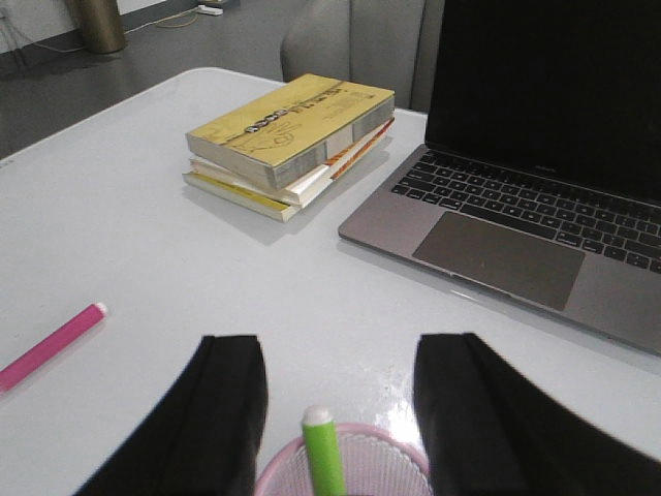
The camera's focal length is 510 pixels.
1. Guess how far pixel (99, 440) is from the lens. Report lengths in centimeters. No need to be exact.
36 centimeters.
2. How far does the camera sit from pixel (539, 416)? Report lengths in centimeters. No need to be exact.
8 centimeters.
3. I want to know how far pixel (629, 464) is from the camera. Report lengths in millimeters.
69 millimeters.
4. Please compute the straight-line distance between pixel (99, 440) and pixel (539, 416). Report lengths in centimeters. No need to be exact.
36 centimeters.
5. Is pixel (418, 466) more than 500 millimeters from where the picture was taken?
No.
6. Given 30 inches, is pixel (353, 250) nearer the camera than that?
Yes.
